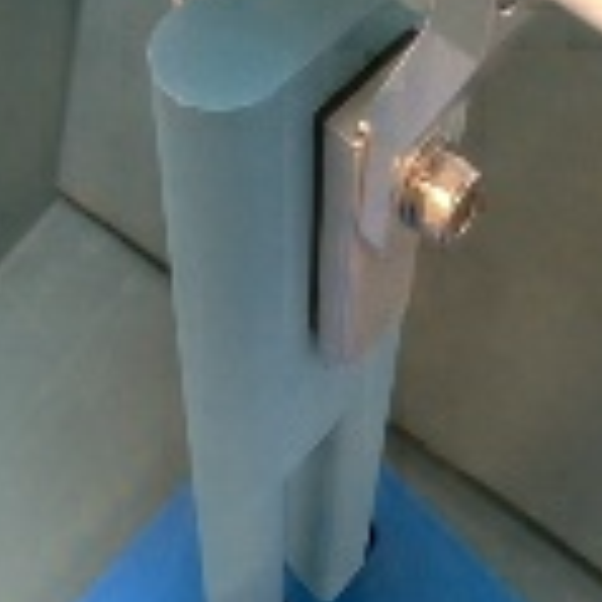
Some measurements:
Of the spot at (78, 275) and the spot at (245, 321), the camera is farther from the spot at (78, 275).
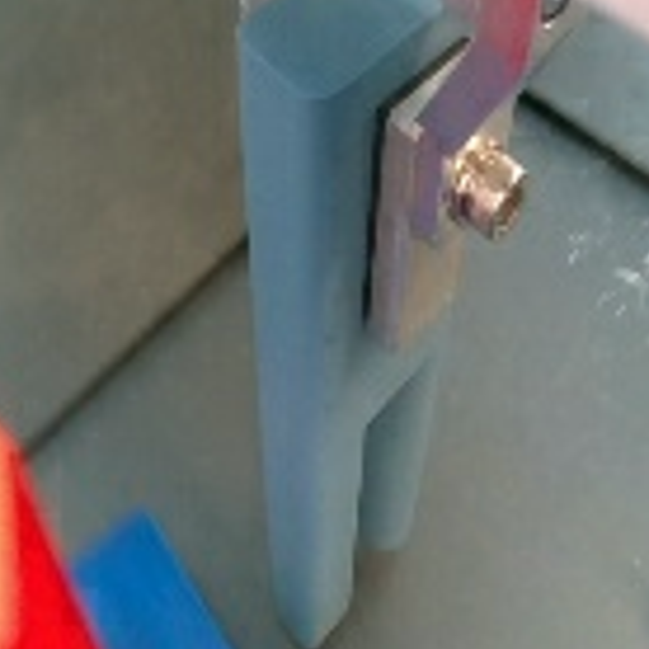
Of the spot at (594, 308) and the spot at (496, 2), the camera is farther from the spot at (594, 308).
